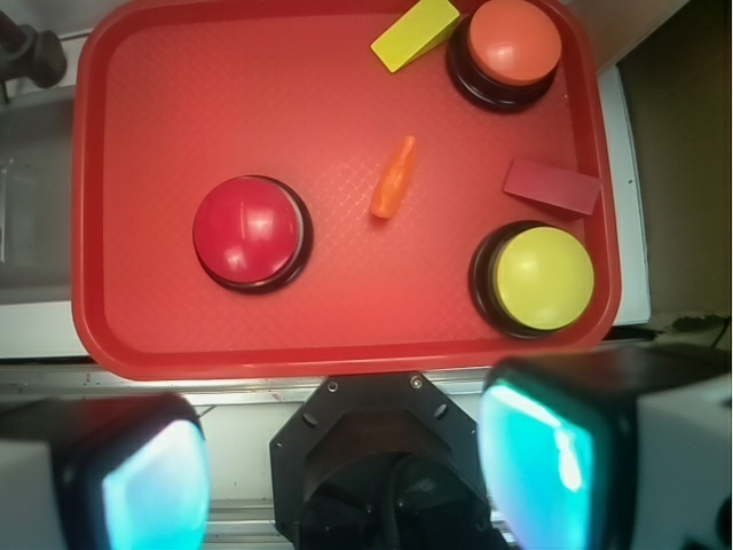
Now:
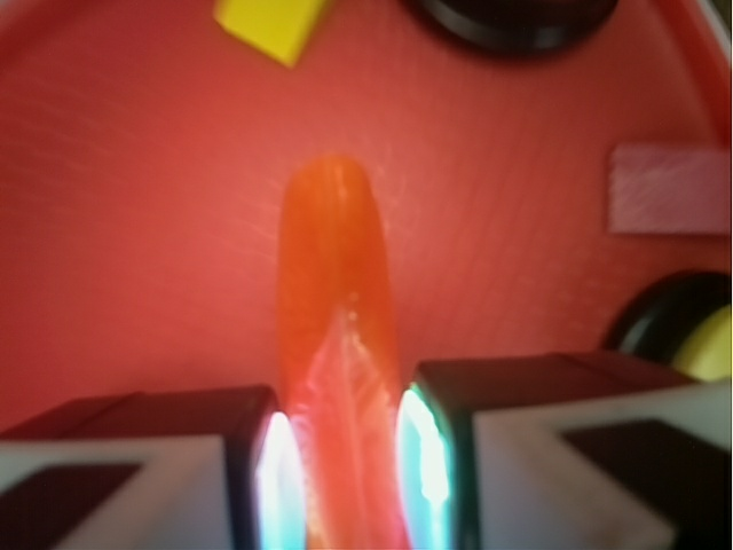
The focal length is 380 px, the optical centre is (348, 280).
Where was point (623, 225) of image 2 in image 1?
[509, 189]
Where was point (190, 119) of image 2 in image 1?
[343, 78]
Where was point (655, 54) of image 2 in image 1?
[554, 127]
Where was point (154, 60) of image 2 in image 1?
[337, 48]
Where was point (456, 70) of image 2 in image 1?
[459, 102]
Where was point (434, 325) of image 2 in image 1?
[411, 201]
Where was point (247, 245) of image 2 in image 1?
[346, 136]
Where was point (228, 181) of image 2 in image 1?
[348, 108]
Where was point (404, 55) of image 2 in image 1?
[440, 88]
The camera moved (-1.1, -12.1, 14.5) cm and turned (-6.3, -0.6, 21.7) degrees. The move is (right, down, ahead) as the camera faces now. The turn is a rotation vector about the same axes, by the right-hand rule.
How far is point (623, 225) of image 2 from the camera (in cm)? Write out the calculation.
Match in image 1: (509, 189)
Lens distortion: too large to triangulate
Depth ≈ 12.8 cm
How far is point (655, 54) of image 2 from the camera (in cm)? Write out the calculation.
Match in image 1: (554, 127)
Lens distortion: too large to triangulate
Depth ≈ 12.6 cm
